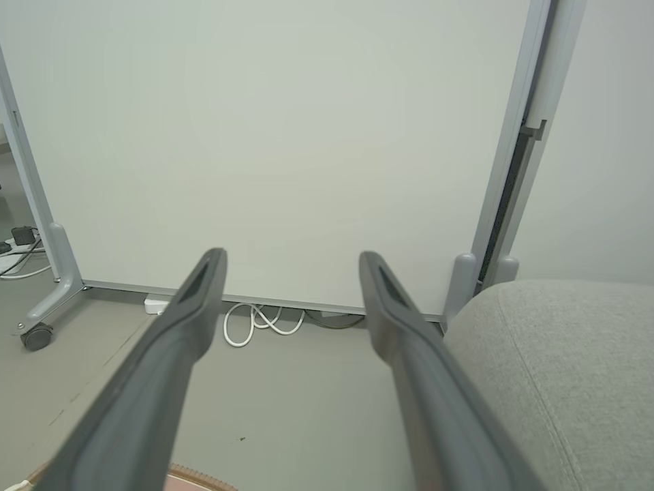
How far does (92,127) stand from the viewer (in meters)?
0.640

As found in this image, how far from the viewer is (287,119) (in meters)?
0.607

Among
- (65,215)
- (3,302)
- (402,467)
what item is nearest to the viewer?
(402,467)

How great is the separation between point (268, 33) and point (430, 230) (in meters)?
0.466

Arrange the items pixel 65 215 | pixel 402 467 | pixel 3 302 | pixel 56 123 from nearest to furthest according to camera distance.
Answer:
pixel 402 467
pixel 56 123
pixel 65 215
pixel 3 302

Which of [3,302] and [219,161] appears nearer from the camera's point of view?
[219,161]

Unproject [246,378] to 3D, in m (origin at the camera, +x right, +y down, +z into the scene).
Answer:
(-0.170, 0.279, 0.689)

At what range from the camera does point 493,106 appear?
57.3cm

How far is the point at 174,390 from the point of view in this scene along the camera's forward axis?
6.7 cm

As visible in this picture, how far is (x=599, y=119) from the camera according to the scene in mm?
568

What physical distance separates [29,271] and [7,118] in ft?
1.886

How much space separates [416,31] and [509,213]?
366 mm

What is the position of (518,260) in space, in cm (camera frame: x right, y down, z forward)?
(38.2, 3.1, 70.2)

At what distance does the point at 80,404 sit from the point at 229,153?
568 mm

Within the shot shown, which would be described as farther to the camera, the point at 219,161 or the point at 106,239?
the point at 106,239

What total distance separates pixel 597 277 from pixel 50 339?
121.3 cm

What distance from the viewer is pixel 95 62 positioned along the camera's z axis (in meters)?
0.581

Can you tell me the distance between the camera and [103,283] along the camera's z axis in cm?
83.1

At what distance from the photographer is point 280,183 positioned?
2.182 ft

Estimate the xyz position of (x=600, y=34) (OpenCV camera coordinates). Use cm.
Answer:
(41.0, -31.6, 51.2)

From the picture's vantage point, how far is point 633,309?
0.358 meters

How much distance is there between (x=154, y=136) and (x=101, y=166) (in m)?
0.157
